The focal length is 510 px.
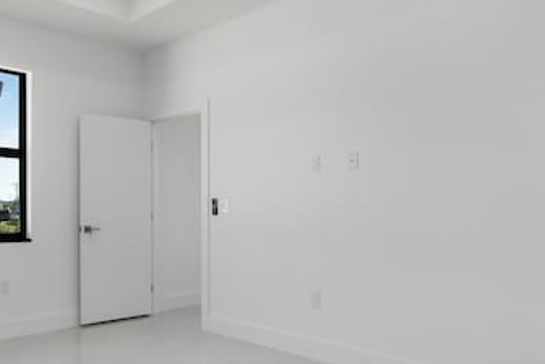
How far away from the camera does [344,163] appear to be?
3.83m

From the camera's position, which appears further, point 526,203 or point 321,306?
point 321,306

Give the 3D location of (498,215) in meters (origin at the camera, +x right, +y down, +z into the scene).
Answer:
(1.24, 0.21, 3.17)

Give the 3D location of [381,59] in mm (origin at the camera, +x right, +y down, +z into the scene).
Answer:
(687, -791, 3703)

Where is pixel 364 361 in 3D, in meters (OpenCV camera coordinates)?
(0.62, 1.24, 3.60)

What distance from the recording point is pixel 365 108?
376 centimetres

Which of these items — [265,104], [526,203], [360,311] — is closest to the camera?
[526,203]

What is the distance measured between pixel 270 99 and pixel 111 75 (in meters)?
1.83

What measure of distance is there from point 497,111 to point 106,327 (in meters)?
3.55

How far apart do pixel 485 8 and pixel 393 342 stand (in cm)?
206

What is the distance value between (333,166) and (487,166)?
101 cm

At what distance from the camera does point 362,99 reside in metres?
3.78

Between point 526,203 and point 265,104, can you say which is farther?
point 265,104

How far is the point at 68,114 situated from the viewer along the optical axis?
4684mm

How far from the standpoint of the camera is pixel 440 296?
3.33 metres

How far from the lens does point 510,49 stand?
3.21 meters

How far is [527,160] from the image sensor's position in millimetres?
3102

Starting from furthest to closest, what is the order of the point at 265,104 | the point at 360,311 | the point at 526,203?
1. the point at 265,104
2. the point at 360,311
3. the point at 526,203

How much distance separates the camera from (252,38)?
4418mm

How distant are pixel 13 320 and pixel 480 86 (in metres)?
3.90

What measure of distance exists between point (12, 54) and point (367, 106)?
2.97 m

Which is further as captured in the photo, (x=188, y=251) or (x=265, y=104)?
(x=188, y=251)

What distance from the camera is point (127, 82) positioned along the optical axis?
5.25 metres
